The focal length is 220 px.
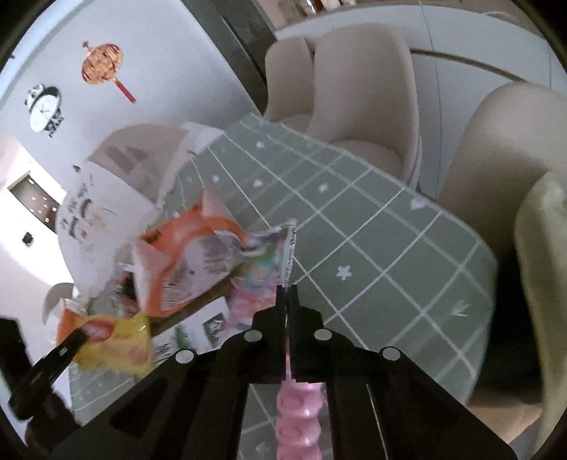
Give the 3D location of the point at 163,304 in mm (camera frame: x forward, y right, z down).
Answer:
(179, -115, 64)

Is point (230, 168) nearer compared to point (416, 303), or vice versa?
point (416, 303)

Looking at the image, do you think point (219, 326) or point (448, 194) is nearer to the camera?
point (219, 326)

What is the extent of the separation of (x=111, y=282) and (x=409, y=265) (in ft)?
1.80

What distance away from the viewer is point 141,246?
21.5 centimetres

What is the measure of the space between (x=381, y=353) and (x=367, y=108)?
752 millimetres

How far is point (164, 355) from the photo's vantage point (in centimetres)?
17.8

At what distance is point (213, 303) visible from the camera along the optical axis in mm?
179

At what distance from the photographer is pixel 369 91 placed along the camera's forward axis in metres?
0.54

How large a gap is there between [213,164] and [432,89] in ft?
2.52

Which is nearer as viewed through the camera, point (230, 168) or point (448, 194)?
point (448, 194)

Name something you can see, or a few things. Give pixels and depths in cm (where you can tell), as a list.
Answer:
- orange bag (184, 247): 22.2 cm
- pink cartoon packet (262, 269)

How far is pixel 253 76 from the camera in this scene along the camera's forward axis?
4.358 ft

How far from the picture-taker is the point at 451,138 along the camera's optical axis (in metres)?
0.60

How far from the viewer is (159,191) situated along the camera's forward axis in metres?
0.46

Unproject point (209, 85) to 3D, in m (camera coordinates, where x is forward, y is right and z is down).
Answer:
(1.481, -0.645, -1.323)

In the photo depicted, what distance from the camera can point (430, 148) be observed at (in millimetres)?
735

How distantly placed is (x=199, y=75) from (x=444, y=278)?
2.06 m
